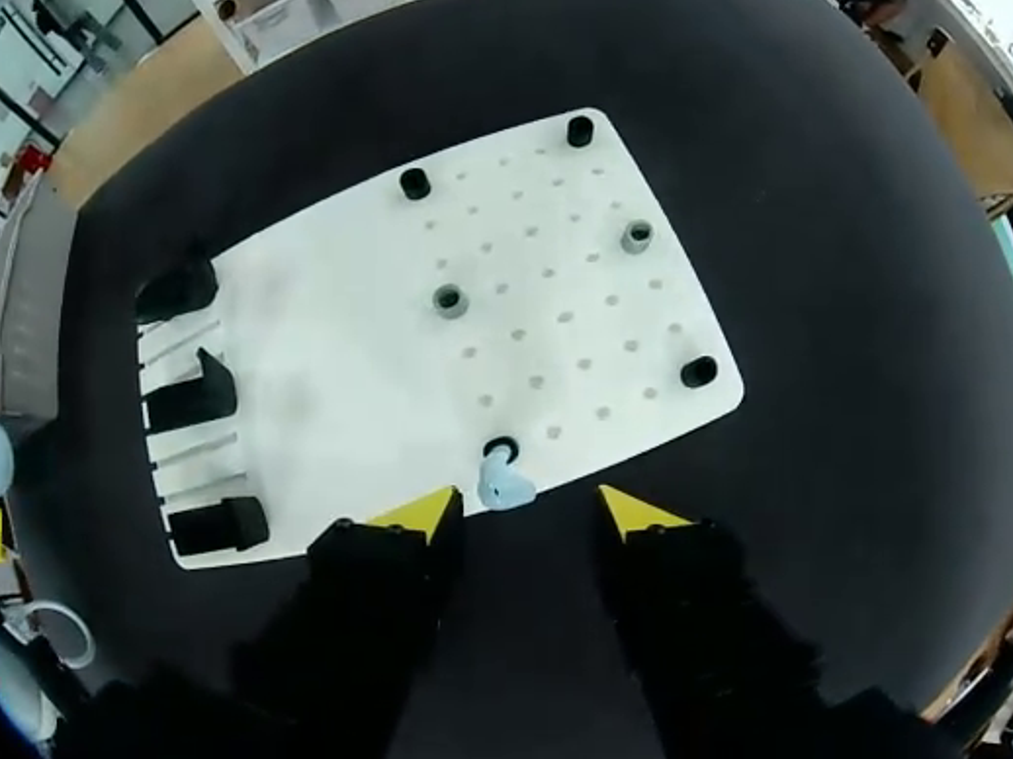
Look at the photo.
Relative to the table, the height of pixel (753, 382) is 0.000 m.
